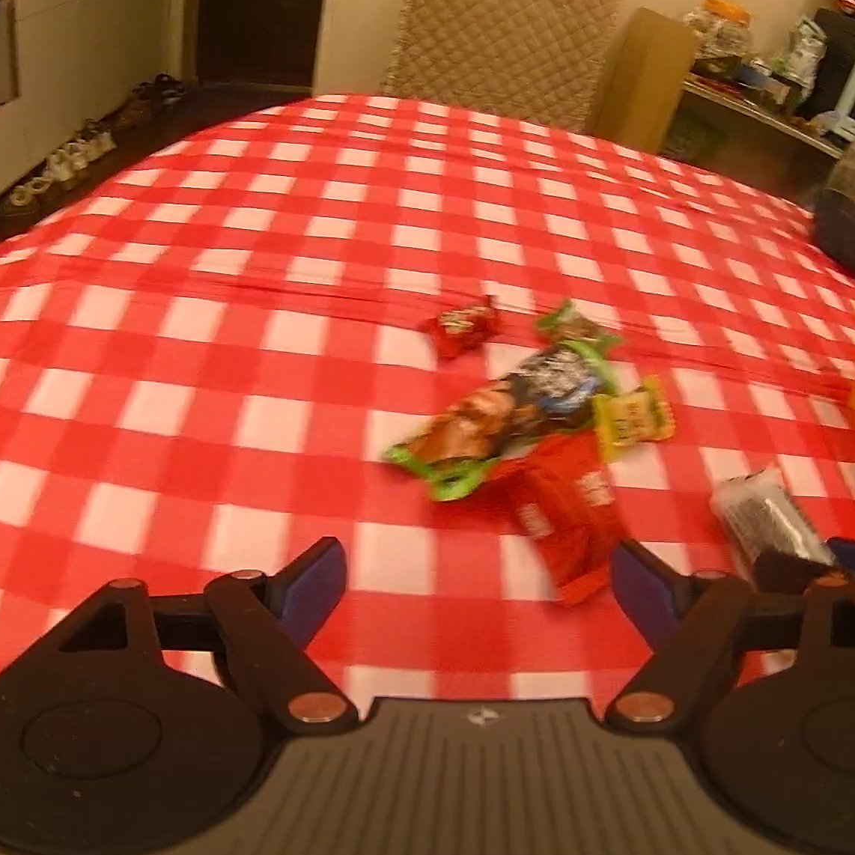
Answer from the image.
Measuring how far the long green-edged bar is from the yellow candy @ (632, 418), with the tape's end hooked on the yellow candy @ (632, 418), which way does the tape run across the photo: right or left?
Left.

If a second camera were placed far out along the first camera's view direction, facing back at it, which object would it see as more distant, the red packet @ (568, 519) or the green candy @ (572, 320)?
The red packet.

If the photo is flipped horizontally, on which side of the long green-edged bar would the yellow candy @ (632, 418) appear: left or right?
Left.

With col = 1 - int(2 * x / width), which index would the green candy @ (572, 320) get, column 1 or column 0?
Column 0.

When a scanner sweeps this picture from top to bottom, does it reach the red packet @ (568, 519) earlier than the small red candy @ (463, 324)?
No.

